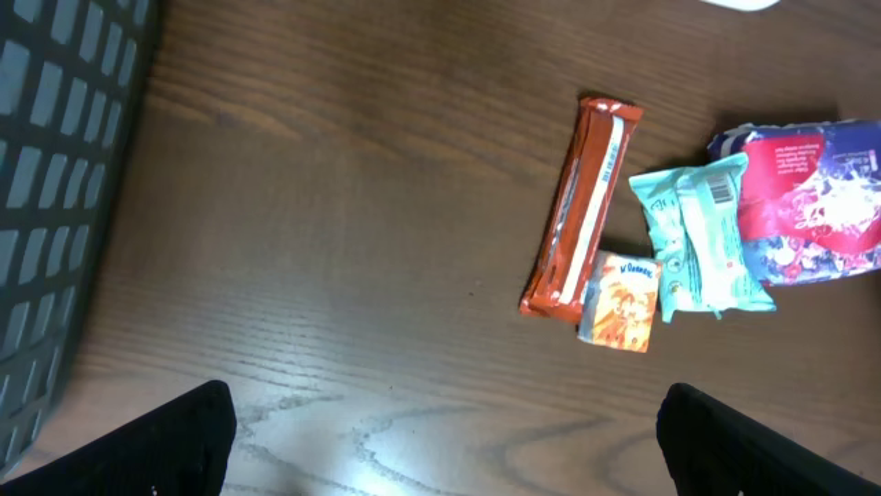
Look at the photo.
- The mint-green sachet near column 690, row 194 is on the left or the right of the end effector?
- right
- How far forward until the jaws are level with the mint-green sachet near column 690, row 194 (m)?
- approximately 0.257 metres
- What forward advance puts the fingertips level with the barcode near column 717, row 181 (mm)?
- approximately 258 millimetres
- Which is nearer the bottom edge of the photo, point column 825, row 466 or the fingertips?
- point column 825, row 466
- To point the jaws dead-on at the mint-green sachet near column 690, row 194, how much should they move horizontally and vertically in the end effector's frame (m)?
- 0.191 metres right, then 0.041 metres down
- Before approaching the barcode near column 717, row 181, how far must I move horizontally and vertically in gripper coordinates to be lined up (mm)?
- 210 millimetres right, then 30 millimetres down
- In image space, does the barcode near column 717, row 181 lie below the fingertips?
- no
